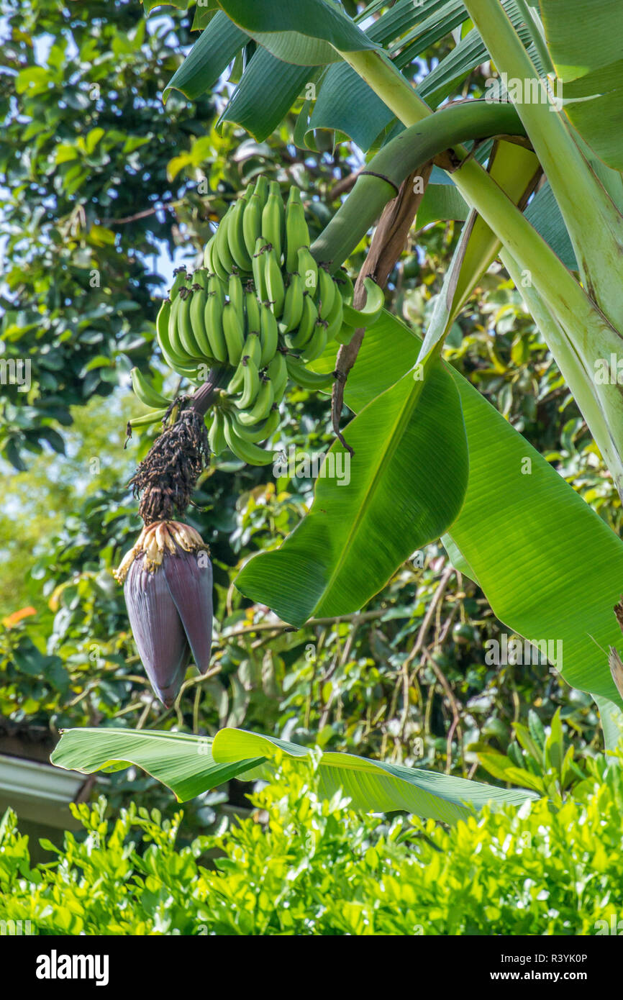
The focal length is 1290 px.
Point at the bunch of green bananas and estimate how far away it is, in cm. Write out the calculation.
Position in the image: (255, 318)
Edge pixels: (213, 452), (297, 188)
Apparent size = sqrt((297 - 213)^2 + (452 - 188)^2) = 277 px
Physical size ≈ 44.1 cm
Depth = focal length * physical size / apparent size = 1290 * 44.1 / 277 = 205.4 cm
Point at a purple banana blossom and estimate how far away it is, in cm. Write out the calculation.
Position in the image: (169, 603)
Edge pixels: (165, 521), (171, 705)
Apparent size = sqrt((171 - 165)^2 + (705 - 521)^2) = 184 px
Physical size ≈ 29.1 cm
Depth = focal length * physical size / apparent size = 1290 * 29.1 / 184 = 204.0 cm
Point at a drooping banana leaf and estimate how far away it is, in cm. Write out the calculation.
Position in the image: (259, 760)
Edge pixels: (59, 744), (531, 796)
Apparent size = sqrt((531 - 59)^2 + (796 - 744)^2) = 475 px
Physical size ≈ 90.9 cm
Depth = focal length * physical size / apparent size = 1290 * 90.9 / 475 = 246.9 cm
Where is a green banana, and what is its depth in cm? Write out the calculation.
Position in the image: (295, 229)
Edge pixels: (291, 272), (296, 187)
Apparent size = sqrt((296 - 291)^2 + (272 - 187)^2) = 85 px
Physical size ≈ 13.8 cm
Depth = focal length * physical size / apparent size = 1290 * 13.8 / 85 = 209.4 cm
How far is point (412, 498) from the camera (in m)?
2.37
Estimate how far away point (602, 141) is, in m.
2.19
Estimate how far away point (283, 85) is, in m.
2.60
